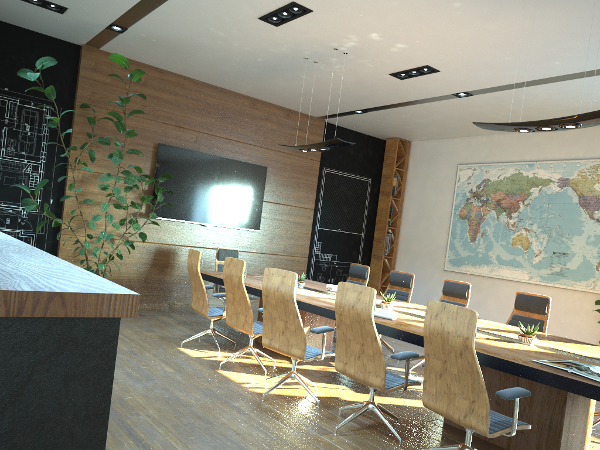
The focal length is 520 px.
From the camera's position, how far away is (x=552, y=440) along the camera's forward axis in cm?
370

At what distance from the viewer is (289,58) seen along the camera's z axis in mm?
6792

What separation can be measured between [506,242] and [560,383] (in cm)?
640

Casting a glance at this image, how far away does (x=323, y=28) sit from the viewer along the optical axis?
5.68 metres

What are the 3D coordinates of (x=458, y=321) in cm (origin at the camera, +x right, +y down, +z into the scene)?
(95, 43, 310)

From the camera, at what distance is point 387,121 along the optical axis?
9.50m

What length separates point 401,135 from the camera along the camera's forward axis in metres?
10.5

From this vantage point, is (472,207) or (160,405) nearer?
(160,405)

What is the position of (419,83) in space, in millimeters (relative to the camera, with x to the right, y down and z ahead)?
(1638, -2273, 7129)

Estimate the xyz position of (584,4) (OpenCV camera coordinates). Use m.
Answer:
(2.45, -2.11, 4.48)

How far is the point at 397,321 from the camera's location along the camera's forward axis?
4457 mm

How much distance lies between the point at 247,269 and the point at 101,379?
316 inches

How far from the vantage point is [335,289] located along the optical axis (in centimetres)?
642

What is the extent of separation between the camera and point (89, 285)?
1.27 meters

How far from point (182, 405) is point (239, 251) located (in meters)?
5.21

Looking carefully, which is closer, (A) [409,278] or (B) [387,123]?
(A) [409,278]

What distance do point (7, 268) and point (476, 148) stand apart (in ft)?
31.1

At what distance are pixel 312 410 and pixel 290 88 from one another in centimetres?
543

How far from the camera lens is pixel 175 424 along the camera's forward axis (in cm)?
365

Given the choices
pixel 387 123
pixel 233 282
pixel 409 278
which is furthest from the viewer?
pixel 387 123

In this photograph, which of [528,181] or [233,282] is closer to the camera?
[233,282]

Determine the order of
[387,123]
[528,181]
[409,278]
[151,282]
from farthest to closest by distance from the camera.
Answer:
[387,123] → [528,181] → [151,282] → [409,278]

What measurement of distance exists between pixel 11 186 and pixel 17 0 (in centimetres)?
219
